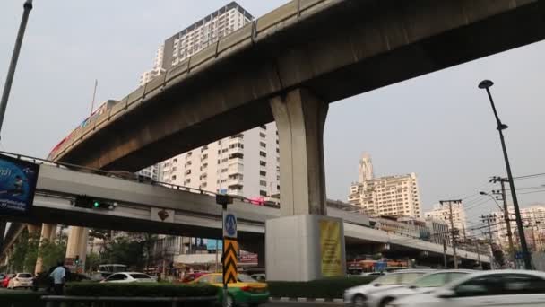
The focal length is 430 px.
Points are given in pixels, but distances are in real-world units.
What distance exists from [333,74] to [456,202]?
5663 cm

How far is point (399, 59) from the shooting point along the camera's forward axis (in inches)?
776

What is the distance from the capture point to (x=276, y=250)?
76.2ft

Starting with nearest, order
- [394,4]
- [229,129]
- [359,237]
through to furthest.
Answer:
1. [394,4]
2. [229,129]
3. [359,237]

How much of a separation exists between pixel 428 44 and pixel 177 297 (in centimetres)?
1425

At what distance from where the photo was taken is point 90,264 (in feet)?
260

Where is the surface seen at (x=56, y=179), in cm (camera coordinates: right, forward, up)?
(-1269, 2528, -150)

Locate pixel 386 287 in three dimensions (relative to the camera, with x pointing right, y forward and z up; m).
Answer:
(3.59, 13.56, -4.21)

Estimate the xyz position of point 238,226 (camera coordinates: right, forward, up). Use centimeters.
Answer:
(-272, 3491, -591)

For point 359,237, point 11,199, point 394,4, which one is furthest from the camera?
point 359,237

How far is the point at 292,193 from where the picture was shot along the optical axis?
23.4m

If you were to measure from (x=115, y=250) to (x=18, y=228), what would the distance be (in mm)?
16231

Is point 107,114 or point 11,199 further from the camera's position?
point 107,114

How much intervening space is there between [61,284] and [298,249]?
11.0 m

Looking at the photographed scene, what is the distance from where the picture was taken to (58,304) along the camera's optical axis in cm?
1077

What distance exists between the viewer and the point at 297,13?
2006cm

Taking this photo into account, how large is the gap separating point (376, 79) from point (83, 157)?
28926mm

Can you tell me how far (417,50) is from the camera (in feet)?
61.6

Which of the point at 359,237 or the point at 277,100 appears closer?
the point at 277,100

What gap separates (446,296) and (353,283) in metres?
11.2

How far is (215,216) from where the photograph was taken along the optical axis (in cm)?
3344

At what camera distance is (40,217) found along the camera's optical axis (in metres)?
28.6

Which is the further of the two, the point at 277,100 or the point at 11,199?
the point at 277,100
